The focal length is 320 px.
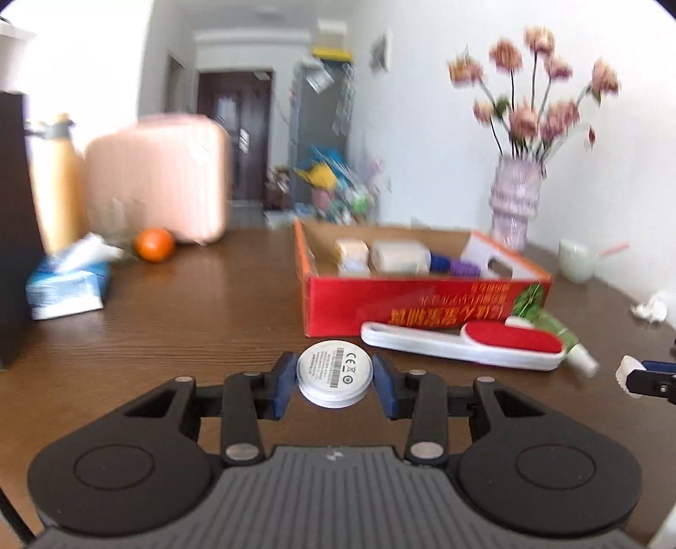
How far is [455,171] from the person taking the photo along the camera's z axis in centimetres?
131.1

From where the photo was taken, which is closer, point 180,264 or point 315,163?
point 180,264

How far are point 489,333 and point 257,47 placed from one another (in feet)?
16.43

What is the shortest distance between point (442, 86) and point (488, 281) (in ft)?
4.69

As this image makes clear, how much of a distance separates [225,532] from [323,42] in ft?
13.40

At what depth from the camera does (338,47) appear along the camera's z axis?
2.96 metres

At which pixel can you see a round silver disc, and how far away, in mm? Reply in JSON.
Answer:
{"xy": [335, 374], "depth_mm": 130}

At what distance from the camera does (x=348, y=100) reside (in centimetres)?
277.0

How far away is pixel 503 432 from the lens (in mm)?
61

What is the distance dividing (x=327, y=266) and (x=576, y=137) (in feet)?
2.63

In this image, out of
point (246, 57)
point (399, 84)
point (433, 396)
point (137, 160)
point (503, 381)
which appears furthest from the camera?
point (246, 57)

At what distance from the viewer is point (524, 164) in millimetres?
618

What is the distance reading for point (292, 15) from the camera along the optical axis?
9.184 ft

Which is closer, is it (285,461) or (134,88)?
(285,461)

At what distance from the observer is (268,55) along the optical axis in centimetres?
372.0

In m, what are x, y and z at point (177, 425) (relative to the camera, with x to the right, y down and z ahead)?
(-0.040, 0.036, 0.067)

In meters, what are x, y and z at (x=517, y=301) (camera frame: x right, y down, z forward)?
(0.229, 0.024, 0.354)

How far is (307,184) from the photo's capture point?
299.4 cm
